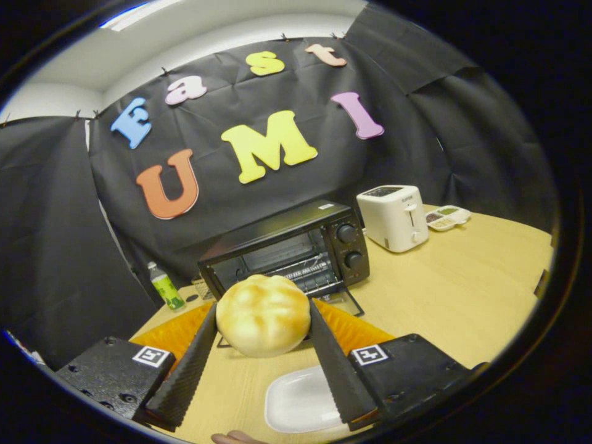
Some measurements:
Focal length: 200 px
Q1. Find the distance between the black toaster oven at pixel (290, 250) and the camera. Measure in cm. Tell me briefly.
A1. Somewhere near 59.3 cm.

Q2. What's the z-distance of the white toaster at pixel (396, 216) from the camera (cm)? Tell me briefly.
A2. Roughly 43.7 cm from the viewpoint.

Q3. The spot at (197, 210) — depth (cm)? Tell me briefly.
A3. I'd say 76.1 cm.

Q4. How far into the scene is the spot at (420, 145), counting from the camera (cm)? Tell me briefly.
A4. The depth is 81.1 cm.

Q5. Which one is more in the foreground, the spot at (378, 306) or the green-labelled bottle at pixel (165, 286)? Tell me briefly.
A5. Pretty sure it's the spot at (378, 306).

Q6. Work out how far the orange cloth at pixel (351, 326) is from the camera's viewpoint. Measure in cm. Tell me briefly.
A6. Somewhere near 10.1 cm.

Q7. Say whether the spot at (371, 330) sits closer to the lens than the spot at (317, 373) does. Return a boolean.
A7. true

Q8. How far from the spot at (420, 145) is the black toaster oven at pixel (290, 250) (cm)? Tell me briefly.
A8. It's about 88.7 cm.

